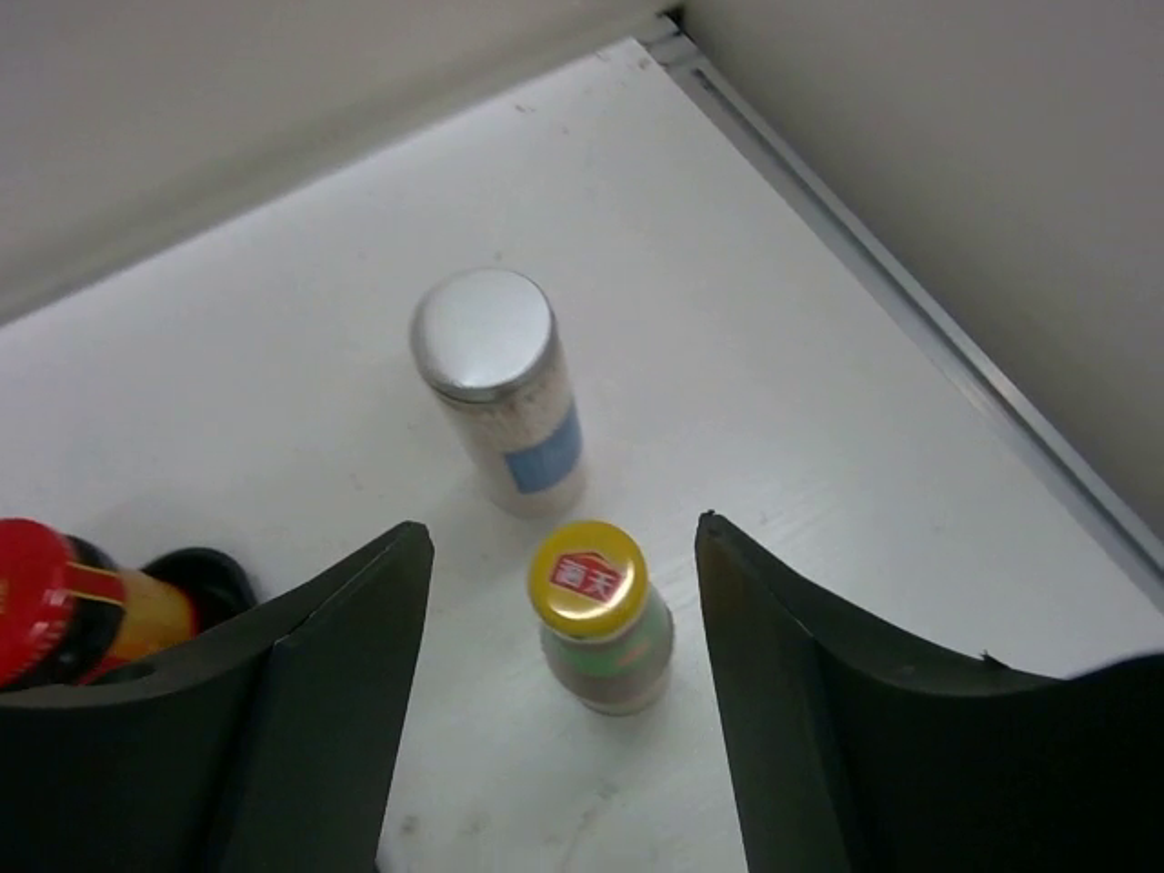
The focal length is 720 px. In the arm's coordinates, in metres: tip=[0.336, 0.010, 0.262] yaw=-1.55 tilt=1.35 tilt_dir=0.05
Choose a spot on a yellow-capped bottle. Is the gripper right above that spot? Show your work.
Yellow-capped bottle: at (608, 628)
Where the gripper would land: (592, 599)
Error right in the image ~ 0.004 m
Error up in the image ~ -0.007 m
Image right, in the arm's axes = (cos(yaw), sin(yaw)) = (cos(-1.55), sin(-1.55)) = (0.021, -1.000)
Image up, in the arm's axes = (-sin(yaw), cos(yaw)) = (1.000, 0.021)
Move = error right * image right + error up * image up = 0.004 * (0.021, -1.000) + (-0.007) * (1.000, 0.021) = (-0.007, -0.004) m
Target = tip + move = (0.336, 0.010) + (-0.007, -0.004) = (0.329, 0.006) m
Length of the move = sqrt((-0.007)**2 + (-0.004)**2) = 0.008 m
Lined up (within 0.02 m)? 0.008 < 0.02, so yes
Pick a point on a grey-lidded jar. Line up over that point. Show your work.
Grey-lidded jar: at (486, 346)
Where the gripper would land: (592, 599)
Error right in the image ~ -0.044 m
Error up in the image ~ 0.110 m
Image right, in the arm's axes = (cos(yaw), sin(yaw)) = (cos(-1.55), sin(-1.55)) = (0.021, -1.000)
Image up, in the arm's axes = (-sin(yaw), cos(yaw)) = (1.000, 0.021)
Move = error right * image right + error up * image up = -0.044 * (0.021, -1.000) + 0.110 * (1.000, 0.021) = (0.109, 0.046) m
Target = tip + move = (0.336, 0.010) + (0.109, 0.046) = (0.445, 0.056) m
Length of the move = sqrt(0.109**2 + 0.046**2) = 0.118 m
Lined up already (within 0.02 m)? 0.118 >= 0.02, so no
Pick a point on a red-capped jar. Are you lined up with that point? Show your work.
Red-capped jar: at (82, 617)
Where the gripper would land: (592, 599)
Error right in the image ~ -0.207 m
Error up in the image ~ 0.016 m, ignoring height (the point only appears below the landing spot because of the viewpoint)
Image right, in the arm's axes = (cos(yaw), sin(yaw)) = (cos(-1.55), sin(-1.55)) = (0.021, -1.000)
Image up, in the arm's axes = (-sin(yaw), cos(yaw)) = (1.000, 0.021)
Move = error right * image right + error up * image up = -0.207 * (0.021, -1.000) + 0.016 * (1.000, 0.021) = (0.012, 0.207) m
Target = tip + move = (0.336, 0.010) + (0.012, 0.207) = (0.348, 0.217) m
Length of the move = sqrt(0.012**2 + 0.207**2) = 0.207 m
Lined up (within 0.02 m)? 0.207 >= 0.02, so no
